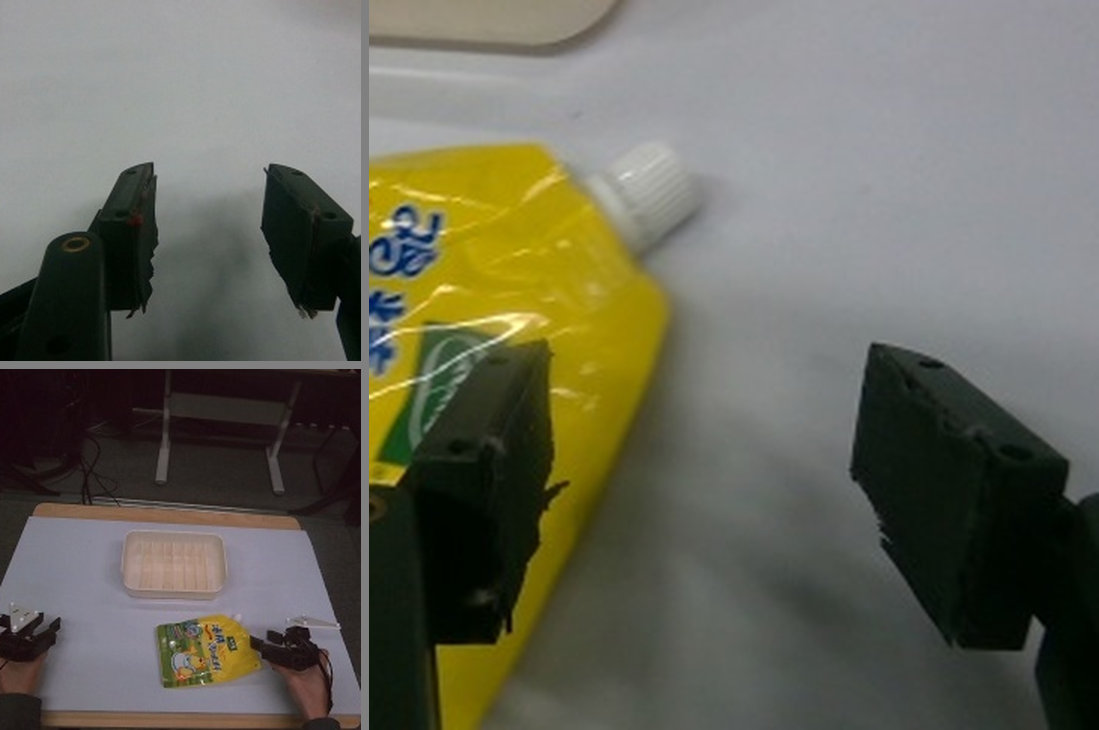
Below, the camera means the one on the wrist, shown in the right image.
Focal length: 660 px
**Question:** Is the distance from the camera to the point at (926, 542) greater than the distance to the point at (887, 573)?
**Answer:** no

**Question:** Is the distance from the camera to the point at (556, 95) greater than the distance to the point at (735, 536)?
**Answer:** yes

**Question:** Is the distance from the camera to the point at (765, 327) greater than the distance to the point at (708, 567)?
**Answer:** yes

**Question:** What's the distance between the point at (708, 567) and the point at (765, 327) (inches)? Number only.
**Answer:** 2.2

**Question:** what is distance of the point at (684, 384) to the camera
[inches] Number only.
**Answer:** 5.9

